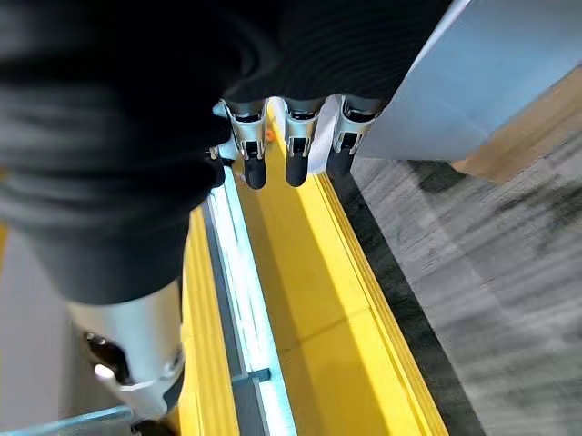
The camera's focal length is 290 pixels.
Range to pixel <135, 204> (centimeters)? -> 5.3 cm
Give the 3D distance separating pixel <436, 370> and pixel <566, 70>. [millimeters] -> 541 mm
